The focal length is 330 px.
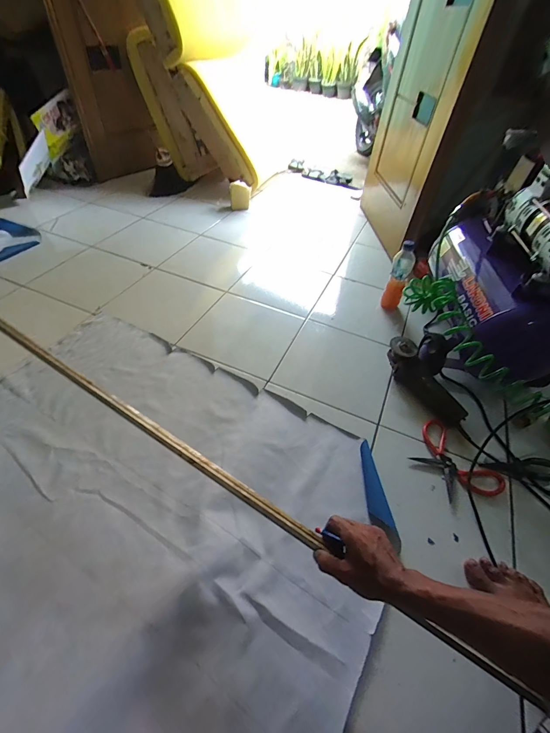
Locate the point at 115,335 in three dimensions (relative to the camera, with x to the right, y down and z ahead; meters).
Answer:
(-0.464, -0.091, 0.951)

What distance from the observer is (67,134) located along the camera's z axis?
4.556 feet

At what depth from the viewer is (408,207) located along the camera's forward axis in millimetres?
1111

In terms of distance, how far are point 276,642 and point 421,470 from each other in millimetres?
427

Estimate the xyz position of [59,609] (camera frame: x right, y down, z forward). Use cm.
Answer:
(-34.0, 38.3, 51.6)

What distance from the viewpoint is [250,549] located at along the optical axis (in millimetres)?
589

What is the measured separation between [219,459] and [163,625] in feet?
0.958

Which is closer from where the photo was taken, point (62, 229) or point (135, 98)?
point (62, 229)

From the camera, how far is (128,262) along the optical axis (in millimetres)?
1184

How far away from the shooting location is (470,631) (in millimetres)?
373

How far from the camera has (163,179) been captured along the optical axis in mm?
1667

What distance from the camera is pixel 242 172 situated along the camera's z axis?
151.3 cm

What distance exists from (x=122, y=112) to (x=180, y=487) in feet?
5.453

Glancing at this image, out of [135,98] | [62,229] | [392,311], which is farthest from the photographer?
[135,98]

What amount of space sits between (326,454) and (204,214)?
124.9 centimetres

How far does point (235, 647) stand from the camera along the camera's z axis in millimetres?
501

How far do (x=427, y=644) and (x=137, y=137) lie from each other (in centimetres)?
202.3

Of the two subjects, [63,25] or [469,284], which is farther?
[63,25]

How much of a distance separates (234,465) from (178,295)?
0.720 meters

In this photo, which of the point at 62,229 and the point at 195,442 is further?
the point at 62,229

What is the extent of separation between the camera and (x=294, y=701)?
470 mm

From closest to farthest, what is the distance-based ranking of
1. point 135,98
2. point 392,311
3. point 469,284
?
point 469,284, point 392,311, point 135,98

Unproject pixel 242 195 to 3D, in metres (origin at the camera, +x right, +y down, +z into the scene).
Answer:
(-0.143, -0.743, 1.418)
